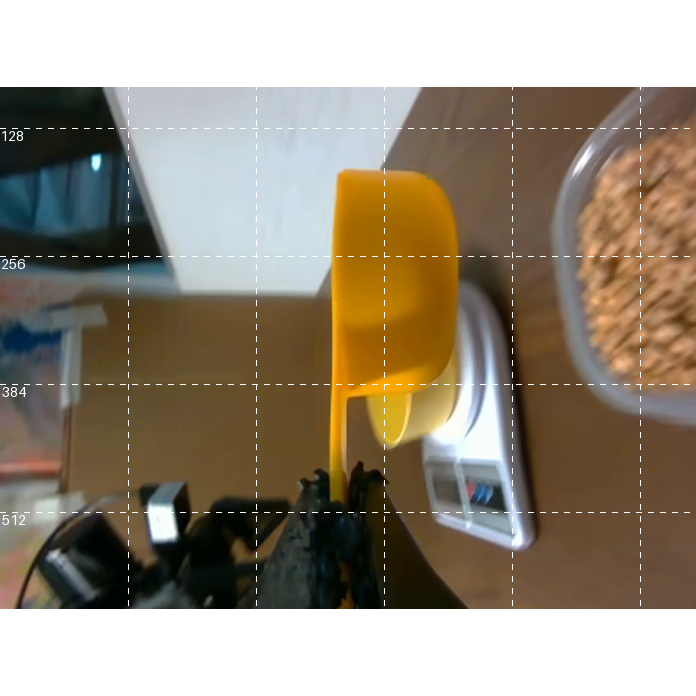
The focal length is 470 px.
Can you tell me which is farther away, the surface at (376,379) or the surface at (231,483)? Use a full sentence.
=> Looking at the surface at (376,379) and the surface at (231,483), the one further back is the surface at (231,483).
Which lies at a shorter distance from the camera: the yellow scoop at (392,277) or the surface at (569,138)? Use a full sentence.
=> Looking at the yellow scoop at (392,277) and the surface at (569,138), what sits nearer the lens is the yellow scoop at (392,277).
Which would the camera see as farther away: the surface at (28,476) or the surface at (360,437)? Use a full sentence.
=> Checking the surface at (28,476) against the surface at (360,437), the farther from the camera turns out to be the surface at (28,476).
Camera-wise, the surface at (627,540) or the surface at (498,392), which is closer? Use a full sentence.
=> In the comparison between the surface at (627,540) and the surface at (498,392), the closer to the camera is the surface at (627,540).
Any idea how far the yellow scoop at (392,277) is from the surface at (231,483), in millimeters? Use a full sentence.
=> Between the yellow scoop at (392,277) and the surface at (231,483), the distance is 1100 millimeters.
